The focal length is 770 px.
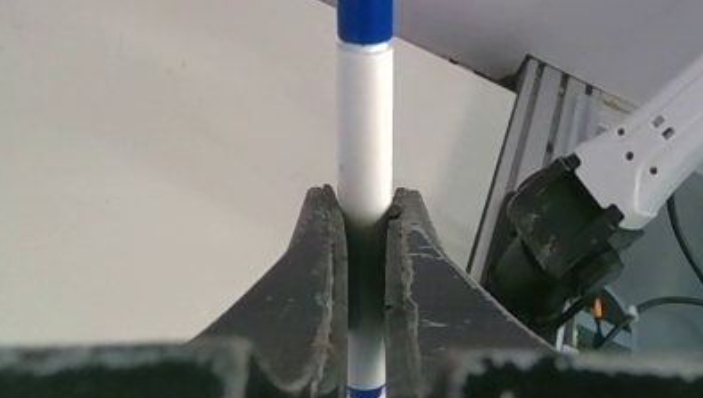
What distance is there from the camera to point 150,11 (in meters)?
0.733

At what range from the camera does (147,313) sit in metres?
0.557

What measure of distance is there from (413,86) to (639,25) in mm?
251

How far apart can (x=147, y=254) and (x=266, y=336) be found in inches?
20.57

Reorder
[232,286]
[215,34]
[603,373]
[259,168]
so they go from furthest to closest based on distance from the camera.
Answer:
[215,34] → [259,168] → [232,286] → [603,373]

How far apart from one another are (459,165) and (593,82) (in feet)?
0.769

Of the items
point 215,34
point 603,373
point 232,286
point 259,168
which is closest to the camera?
point 603,373

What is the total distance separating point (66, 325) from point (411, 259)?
481 mm

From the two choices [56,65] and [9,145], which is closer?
[9,145]

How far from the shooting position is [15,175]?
1.936 ft

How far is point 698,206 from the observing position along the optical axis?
2.559ft

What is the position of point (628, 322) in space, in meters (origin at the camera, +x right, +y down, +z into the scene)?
(0.235, 0.103, 0.654)

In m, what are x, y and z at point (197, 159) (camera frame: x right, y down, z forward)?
(-0.128, -0.034, 0.646)

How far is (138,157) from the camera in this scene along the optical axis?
631 mm

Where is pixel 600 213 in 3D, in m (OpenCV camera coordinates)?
(0.172, 0.009, 0.526)

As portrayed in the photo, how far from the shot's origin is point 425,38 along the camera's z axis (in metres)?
0.878

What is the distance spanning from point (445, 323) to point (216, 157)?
1.921 ft

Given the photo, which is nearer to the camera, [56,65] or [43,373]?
[43,373]

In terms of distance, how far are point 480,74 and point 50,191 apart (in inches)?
19.93

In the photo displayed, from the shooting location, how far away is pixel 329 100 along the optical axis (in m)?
0.730

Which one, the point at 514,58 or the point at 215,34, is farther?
the point at 514,58

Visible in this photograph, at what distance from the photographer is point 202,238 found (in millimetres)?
604

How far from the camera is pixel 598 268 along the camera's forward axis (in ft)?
1.782
